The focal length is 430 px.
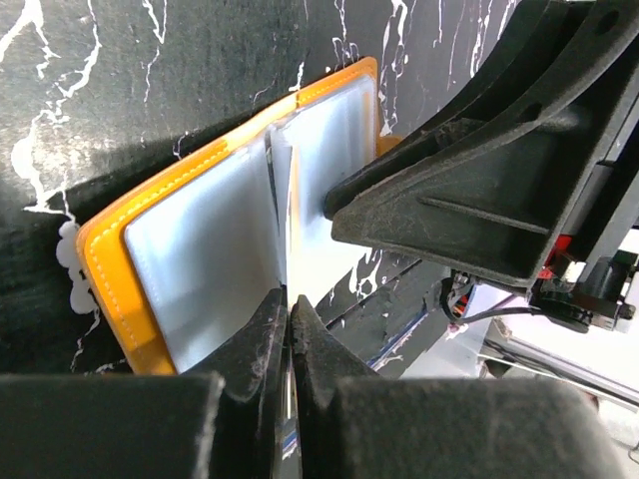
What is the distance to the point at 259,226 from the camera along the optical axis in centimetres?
16.0

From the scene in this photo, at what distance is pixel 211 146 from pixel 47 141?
0.155 feet

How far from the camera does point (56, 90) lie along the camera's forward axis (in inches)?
3.81

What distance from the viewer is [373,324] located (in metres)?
0.317

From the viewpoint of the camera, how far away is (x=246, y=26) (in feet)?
0.449

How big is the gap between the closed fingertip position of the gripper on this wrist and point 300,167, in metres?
0.052

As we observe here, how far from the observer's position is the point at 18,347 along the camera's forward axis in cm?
10.7

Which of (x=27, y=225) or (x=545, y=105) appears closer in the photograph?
(x=27, y=225)

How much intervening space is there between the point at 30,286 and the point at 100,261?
0.019 meters

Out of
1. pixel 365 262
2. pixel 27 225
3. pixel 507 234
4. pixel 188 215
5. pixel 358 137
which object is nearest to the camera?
pixel 27 225

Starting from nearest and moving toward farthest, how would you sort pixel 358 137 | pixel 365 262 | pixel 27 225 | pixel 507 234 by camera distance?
pixel 27 225 → pixel 507 234 → pixel 358 137 → pixel 365 262

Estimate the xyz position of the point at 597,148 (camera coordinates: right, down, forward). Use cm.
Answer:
(9.0, -3.0, 14.5)

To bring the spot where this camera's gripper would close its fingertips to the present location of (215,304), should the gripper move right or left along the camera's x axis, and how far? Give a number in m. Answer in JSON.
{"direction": "left", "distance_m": 0.025}

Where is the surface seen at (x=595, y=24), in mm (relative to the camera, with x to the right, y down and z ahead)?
(89, -69, 143)

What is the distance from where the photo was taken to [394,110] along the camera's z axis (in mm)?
239

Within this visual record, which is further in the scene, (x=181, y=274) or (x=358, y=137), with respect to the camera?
(x=358, y=137)

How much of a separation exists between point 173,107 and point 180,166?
1.7 centimetres

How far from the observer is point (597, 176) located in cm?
15.6

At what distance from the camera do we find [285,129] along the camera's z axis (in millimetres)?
156

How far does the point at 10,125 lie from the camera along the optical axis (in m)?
0.091

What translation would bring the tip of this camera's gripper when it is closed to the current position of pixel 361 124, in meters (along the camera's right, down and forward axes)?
(0.030, -0.072, 0.052)

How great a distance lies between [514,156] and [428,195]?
0.032m

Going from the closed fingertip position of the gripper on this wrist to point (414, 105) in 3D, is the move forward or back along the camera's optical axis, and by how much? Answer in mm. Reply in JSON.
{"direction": "forward", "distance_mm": 108}

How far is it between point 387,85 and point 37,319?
0.613ft

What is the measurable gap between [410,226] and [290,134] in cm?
5.8

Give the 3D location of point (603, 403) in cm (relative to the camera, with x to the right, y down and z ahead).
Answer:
(48.2, 27.9, 75.1)

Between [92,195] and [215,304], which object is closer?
[92,195]
